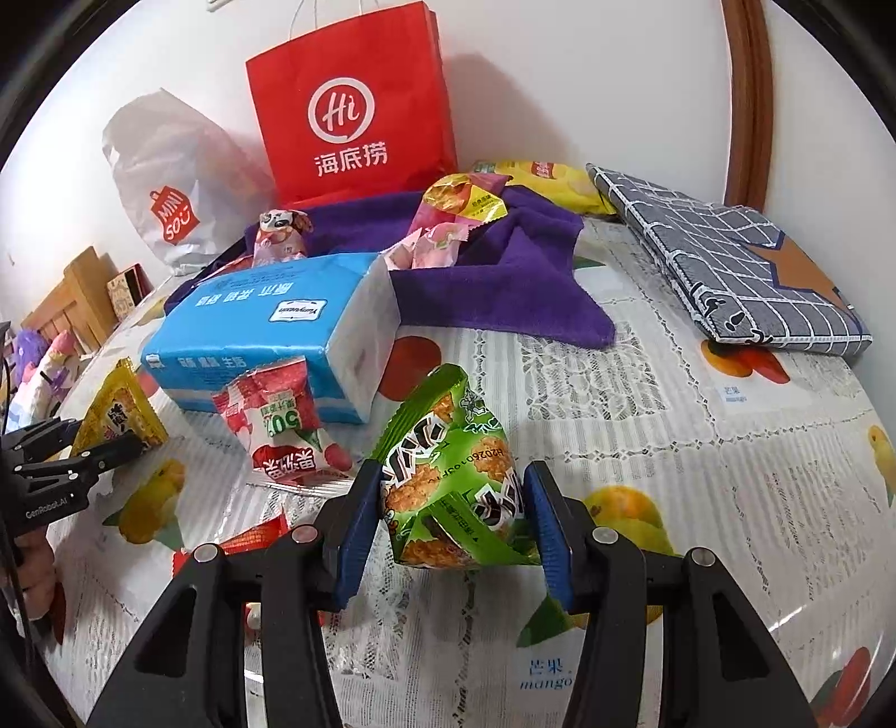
> Tell me how wide the green snack packet is. Measure in inches.
1.6 inches
> Looking at this photo, what's the depth of the green snack packet (inches)?
3.6 inches
> Work out how far the red paper bag at pixel (350,99) is from the camera's viewpoint. Measure in inches.
10.6 inches
